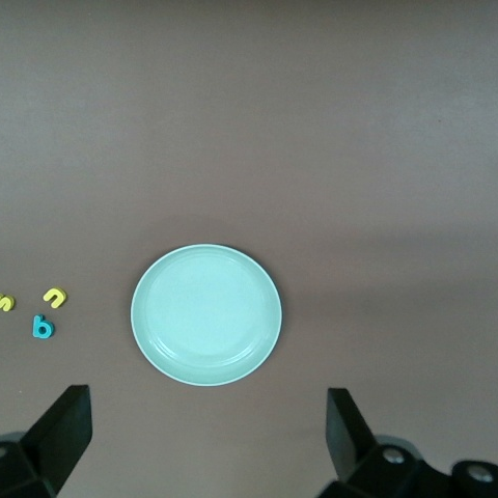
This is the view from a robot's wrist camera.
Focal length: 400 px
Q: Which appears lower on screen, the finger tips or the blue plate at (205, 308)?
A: The finger tips
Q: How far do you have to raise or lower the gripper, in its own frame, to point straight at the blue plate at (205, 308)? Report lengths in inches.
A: 2.5 in down
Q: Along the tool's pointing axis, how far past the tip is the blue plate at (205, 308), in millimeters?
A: Approximately 381 mm
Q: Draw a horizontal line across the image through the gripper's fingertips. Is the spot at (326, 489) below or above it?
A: Below
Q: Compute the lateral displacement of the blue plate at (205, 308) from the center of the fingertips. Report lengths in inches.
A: 1.2 in to the left
